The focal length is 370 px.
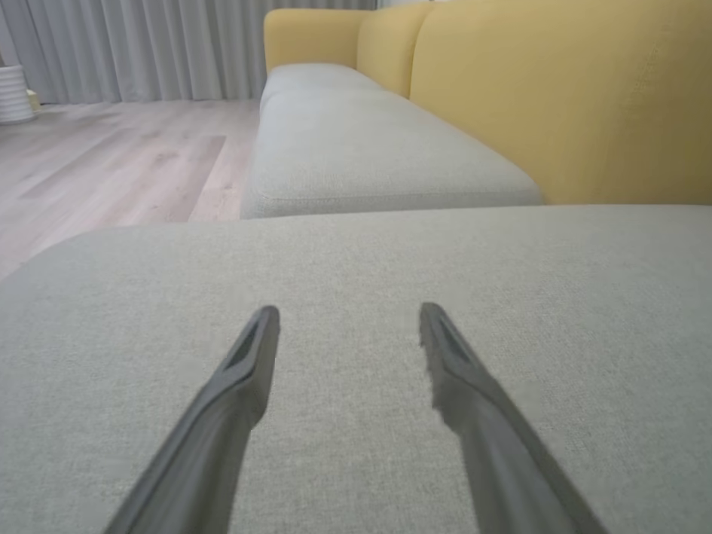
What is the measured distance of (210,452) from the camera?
2.48 inches

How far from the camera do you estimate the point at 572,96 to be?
2.233 feet

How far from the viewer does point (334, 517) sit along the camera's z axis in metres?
0.173

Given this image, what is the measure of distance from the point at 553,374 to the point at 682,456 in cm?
7.9

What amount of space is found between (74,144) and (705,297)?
2.727 metres

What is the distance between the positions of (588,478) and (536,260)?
0.694 ft

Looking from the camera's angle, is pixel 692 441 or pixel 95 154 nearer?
pixel 692 441

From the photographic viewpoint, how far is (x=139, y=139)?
218.0cm

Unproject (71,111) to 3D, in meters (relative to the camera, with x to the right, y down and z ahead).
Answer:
(-2.305, -1.268, 2.900)

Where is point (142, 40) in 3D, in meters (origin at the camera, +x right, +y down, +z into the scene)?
(-1.807, -1.920, 3.073)

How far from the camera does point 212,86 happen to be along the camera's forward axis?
11.025 ft

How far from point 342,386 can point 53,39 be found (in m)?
4.187

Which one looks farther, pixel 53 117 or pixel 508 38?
pixel 53 117

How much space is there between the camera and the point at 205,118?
2693mm

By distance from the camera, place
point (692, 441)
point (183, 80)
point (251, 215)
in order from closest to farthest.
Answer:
point (692, 441) → point (251, 215) → point (183, 80)

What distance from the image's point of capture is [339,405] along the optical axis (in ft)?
0.728

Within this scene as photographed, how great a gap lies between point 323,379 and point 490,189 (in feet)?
1.798

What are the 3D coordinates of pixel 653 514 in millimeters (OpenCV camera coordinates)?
(152, 127, 178)

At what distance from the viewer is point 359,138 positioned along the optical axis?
790mm

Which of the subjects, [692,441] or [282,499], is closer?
[282,499]

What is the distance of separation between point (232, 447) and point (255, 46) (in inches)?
152.18

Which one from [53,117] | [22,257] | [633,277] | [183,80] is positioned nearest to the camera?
[633,277]

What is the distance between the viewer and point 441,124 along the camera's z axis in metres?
0.998
